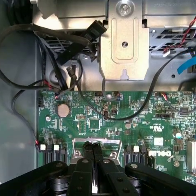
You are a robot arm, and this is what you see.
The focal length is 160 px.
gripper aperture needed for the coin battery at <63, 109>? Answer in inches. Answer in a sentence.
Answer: A grasp on the coin battery at <63, 109> requires a jaw opening of about 0.7 inches.
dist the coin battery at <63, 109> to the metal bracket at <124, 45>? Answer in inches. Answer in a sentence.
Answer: The 3D distance between the coin battery at <63, 109> and the metal bracket at <124, 45> comes to 5.1 inches.
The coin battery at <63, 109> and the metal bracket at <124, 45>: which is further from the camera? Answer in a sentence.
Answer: Ranking the coin battery at <63, 109> and the metal bracket at <124, 45> by depth, the farther comes out as the coin battery.
